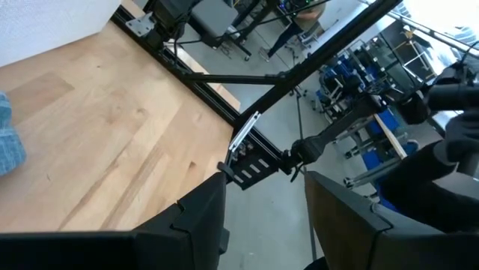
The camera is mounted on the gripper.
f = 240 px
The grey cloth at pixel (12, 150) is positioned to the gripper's left.
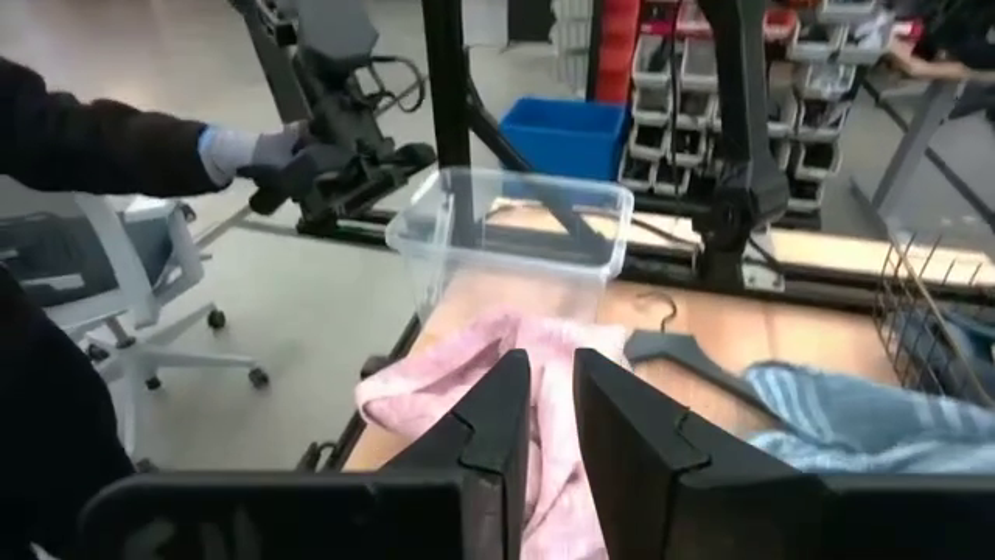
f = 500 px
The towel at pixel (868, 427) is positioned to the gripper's right.
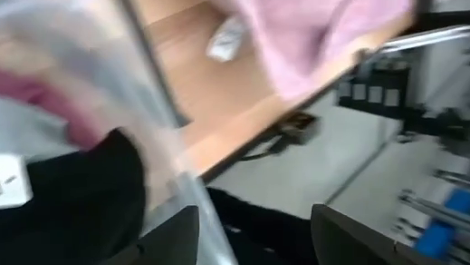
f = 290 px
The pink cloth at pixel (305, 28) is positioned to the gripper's right.
